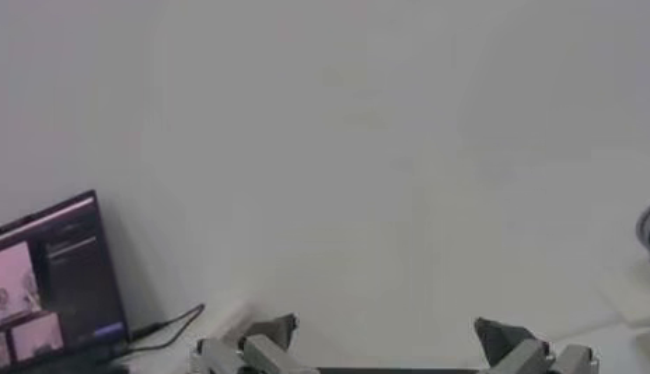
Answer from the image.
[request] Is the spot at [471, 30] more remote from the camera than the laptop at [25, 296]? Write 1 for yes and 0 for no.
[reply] 0
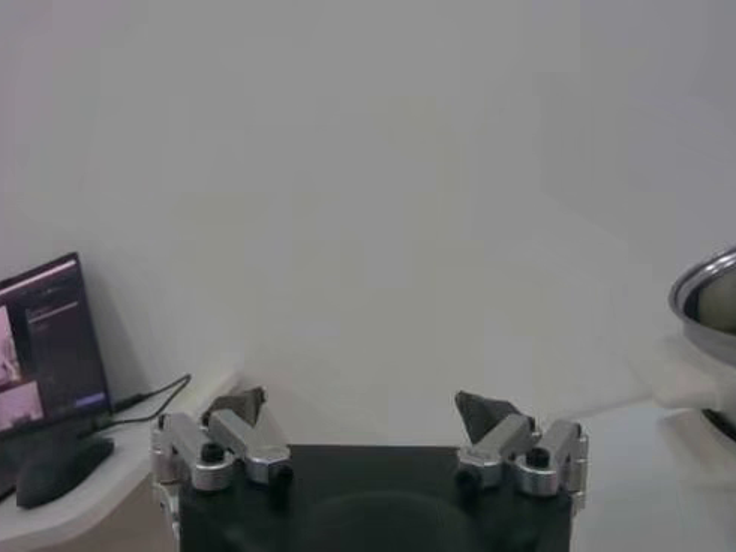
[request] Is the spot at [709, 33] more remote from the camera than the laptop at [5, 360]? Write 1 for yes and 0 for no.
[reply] 0
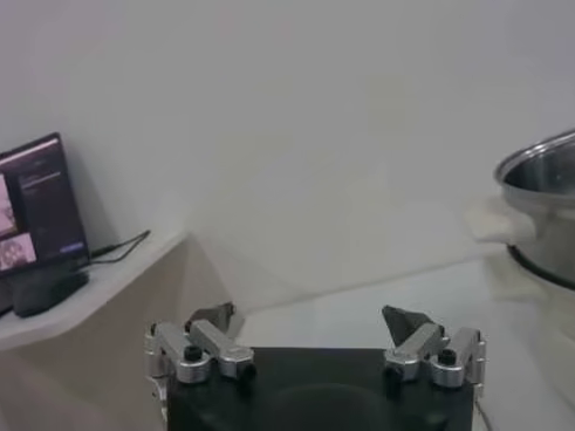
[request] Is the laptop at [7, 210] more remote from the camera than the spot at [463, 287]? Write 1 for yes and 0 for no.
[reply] 1
